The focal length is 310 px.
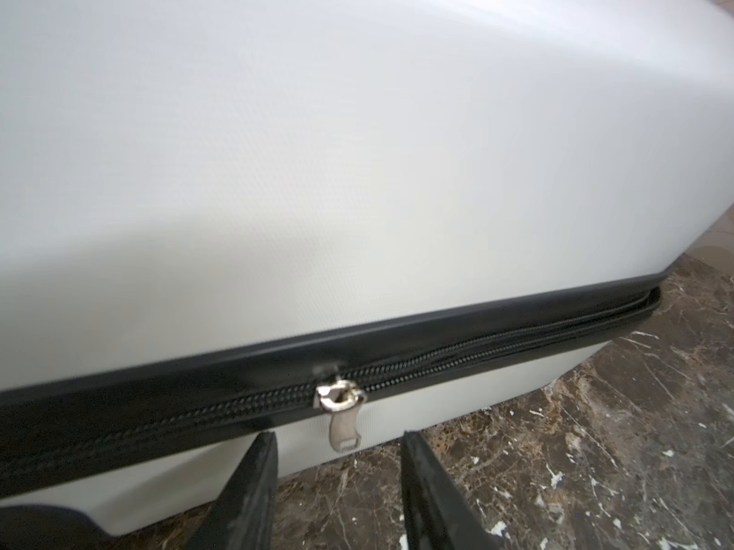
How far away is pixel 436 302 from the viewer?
0.093 m

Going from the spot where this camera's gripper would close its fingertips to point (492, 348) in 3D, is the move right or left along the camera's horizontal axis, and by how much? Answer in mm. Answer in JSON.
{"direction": "right", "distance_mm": 56}

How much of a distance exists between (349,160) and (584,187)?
0.070 meters

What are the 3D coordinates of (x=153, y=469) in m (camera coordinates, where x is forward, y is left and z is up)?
(0.093, 0.069, -0.059)

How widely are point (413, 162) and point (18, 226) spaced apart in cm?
6.7

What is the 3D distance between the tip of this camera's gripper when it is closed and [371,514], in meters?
0.108

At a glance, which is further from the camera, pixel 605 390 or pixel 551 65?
pixel 605 390

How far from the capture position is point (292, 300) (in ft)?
0.233

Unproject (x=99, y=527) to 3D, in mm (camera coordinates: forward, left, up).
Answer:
(103, 98, -87)

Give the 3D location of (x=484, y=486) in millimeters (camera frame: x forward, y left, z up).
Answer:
(200, -72, -124)

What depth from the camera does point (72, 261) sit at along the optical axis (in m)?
0.047

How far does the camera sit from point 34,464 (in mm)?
62

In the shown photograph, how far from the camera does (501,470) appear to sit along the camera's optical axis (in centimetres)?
21.0

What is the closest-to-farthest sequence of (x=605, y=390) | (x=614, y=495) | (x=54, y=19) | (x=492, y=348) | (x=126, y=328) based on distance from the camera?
(x=54, y=19)
(x=126, y=328)
(x=492, y=348)
(x=614, y=495)
(x=605, y=390)

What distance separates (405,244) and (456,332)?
4.3cm

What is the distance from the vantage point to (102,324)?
5.5 cm

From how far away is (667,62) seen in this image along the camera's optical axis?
7.8cm

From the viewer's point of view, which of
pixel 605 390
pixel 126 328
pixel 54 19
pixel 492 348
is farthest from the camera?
pixel 605 390

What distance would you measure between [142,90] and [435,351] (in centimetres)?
9.7

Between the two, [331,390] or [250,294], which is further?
[331,390]

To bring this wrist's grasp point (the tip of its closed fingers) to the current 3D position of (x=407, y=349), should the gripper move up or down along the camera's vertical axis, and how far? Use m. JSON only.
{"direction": "up", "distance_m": 0.029}

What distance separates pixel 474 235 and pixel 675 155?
6.8cm

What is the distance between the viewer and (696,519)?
0.728 ft

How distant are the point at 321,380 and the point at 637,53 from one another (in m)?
0.104

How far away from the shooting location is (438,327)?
9.7cm

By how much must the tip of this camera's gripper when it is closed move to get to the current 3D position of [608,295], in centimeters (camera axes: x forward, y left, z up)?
(4.7, -11.1, 4.2)

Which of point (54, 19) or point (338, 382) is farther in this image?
point (338, 382)
